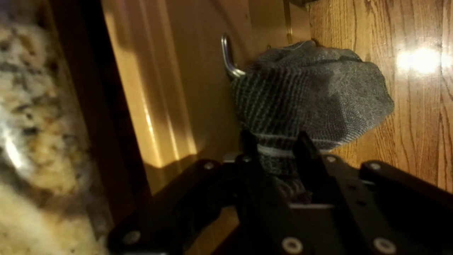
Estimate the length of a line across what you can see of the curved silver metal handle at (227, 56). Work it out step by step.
True span ≈ 2.5 cm
Edges: (220, 40), (238, 77)
Span in the image = √((238 − 220)² + (77 − 40)²) = 41 px
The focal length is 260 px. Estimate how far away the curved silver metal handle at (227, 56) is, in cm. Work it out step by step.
Distance = focal length × true span / span in the image = 260 × 2.5 / 41 = 15.9 cm
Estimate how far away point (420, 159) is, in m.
0.847
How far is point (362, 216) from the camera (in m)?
0.081
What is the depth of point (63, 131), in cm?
8.6
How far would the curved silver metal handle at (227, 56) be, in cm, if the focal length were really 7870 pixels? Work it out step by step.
Distance = focal length × true span / span in the image = 7870 × 2.5 / 41 = 479.9 cm
